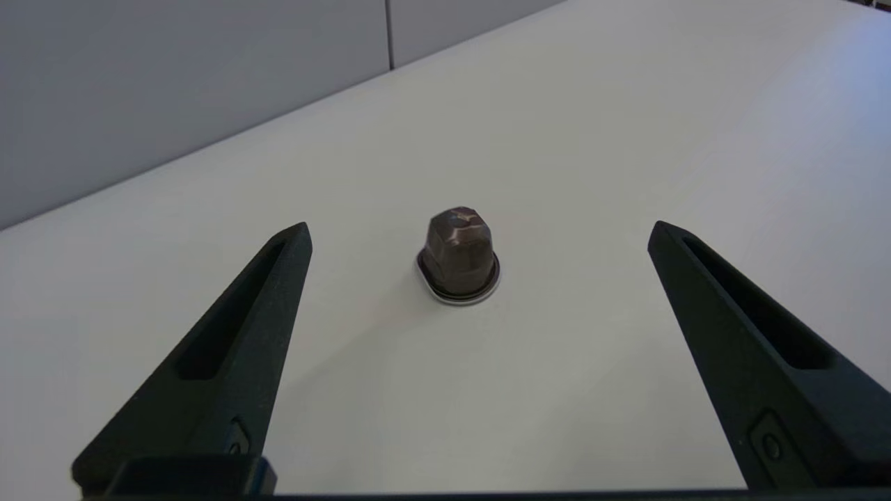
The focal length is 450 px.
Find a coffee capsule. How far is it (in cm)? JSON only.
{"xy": [460, 253], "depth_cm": 16.6}
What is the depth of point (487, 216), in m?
0.22
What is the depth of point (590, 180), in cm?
24.0
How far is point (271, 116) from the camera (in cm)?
28.0
